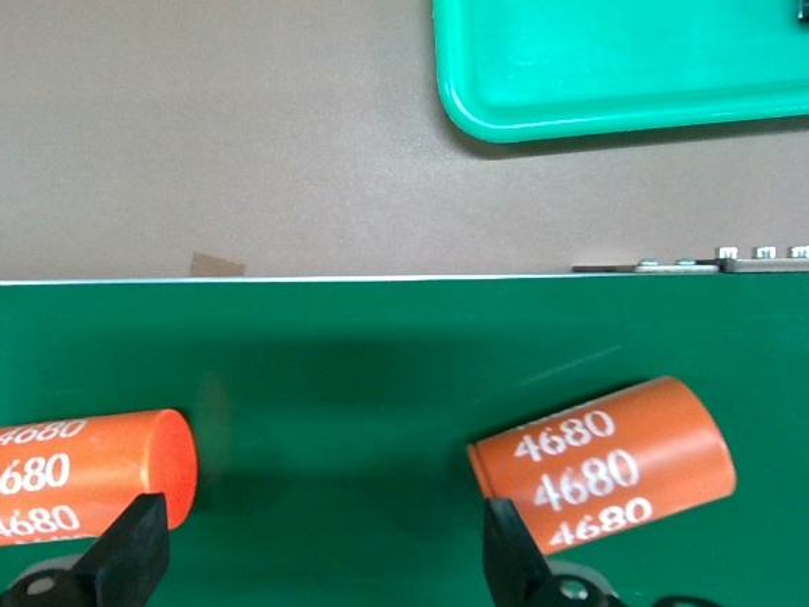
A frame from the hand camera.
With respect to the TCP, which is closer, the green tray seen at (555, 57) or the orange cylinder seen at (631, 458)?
the orange cylinder

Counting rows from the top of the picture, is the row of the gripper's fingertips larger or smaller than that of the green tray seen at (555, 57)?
larger

